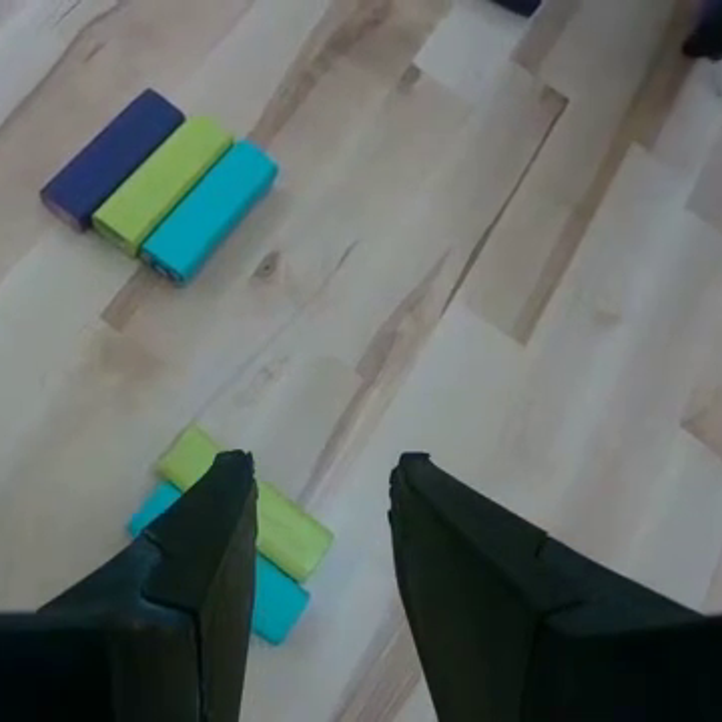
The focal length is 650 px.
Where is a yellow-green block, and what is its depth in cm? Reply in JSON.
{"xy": [151, 191], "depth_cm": 29.6}
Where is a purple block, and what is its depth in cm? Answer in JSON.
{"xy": [107, 161], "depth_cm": 29.7}
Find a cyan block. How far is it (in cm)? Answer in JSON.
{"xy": [235, 183], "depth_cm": 30.4}
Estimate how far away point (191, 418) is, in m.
0.285
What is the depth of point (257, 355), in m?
0.298
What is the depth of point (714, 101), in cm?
39.4
